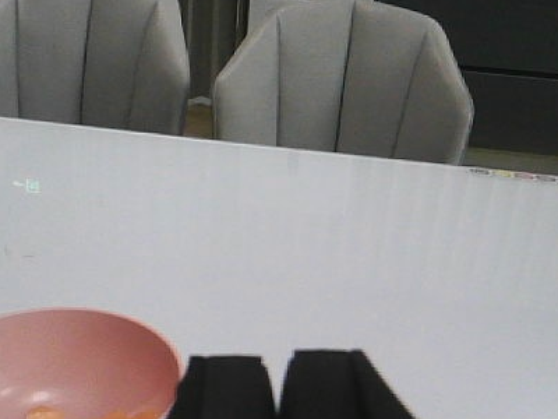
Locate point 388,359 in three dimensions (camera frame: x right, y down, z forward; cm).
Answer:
(7.6, 10.5, 48.2)

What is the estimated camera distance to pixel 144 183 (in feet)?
2.500

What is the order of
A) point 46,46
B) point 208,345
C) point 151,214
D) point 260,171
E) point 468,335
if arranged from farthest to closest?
point 46,46
point 260,171
point 151,214
point 468,335
point 208,345

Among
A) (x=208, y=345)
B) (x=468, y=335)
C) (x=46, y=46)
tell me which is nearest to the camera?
(x=208, y=345)

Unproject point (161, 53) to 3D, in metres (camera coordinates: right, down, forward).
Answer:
(-0.227, -0.299, 1.319)

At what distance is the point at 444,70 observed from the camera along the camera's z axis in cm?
125.8

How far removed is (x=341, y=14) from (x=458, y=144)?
13.85 inches

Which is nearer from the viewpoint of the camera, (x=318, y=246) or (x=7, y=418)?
(x=7, y=418)

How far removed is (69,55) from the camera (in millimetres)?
1406

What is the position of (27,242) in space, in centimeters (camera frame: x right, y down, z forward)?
(-22.2, 2.9, 60.2)

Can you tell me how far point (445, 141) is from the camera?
1245 mm

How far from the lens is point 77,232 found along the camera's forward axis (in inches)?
24.77

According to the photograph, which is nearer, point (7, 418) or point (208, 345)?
point (7, 418)

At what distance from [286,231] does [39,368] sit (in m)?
0.325

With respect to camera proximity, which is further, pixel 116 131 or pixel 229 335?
pixel 116 131

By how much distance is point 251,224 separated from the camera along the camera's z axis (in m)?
0.682

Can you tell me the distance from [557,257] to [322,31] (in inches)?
31.55

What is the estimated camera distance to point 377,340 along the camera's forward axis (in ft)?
1.659

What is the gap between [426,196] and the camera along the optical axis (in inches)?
31.59

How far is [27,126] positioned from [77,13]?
57.0 centimetres

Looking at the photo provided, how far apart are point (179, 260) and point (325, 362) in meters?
0.488

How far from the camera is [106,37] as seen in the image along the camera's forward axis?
1393 millimetres

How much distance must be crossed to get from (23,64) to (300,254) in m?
0.987
